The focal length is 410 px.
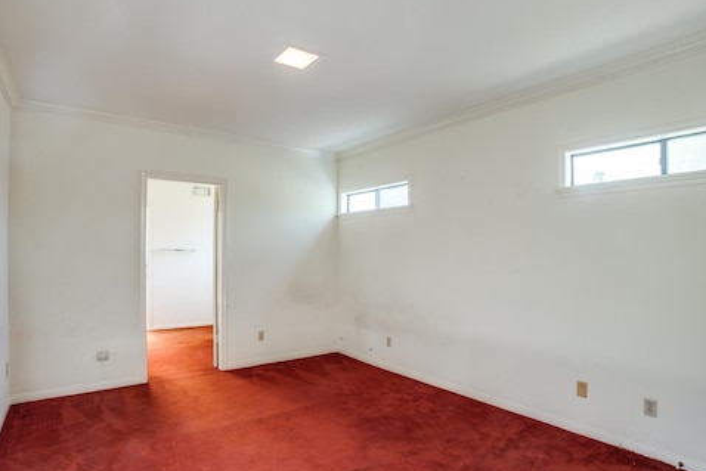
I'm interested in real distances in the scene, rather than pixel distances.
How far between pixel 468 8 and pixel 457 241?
206 centimetres

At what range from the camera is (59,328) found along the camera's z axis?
3552 millimetres

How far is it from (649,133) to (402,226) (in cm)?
224

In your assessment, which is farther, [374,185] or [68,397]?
[374,185]

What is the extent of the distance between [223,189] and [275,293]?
131cm

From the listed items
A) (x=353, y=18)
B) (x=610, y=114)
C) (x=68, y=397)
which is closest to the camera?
(x=353, y=18)

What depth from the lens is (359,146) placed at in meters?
4.97

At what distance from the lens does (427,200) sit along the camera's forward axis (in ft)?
13.5

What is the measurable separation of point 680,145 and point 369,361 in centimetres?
344

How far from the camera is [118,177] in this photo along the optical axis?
3868mm

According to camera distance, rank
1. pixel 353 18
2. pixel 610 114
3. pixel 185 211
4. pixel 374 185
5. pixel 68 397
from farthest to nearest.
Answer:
pixel 185 211
pixel 374 185
pixel 68 397
pixel 610 114
pixel 353 18

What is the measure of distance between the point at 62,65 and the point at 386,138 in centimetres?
294

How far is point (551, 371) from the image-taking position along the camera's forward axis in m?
3.11

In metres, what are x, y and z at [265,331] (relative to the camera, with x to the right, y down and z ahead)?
(-1.02, 1.11, 4.70)

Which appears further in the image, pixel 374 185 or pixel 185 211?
pixel 185 211

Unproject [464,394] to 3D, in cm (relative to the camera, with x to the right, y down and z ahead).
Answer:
(99, 143, 368)

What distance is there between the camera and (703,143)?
8.28 ft

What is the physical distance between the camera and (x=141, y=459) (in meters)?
2.50

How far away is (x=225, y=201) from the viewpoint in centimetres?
446

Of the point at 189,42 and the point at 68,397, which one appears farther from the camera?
the point at 68,397

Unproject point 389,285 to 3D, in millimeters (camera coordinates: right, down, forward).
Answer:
(391, 556, 4523)

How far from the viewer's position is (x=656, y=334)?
2.61m

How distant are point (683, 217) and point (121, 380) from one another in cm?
460
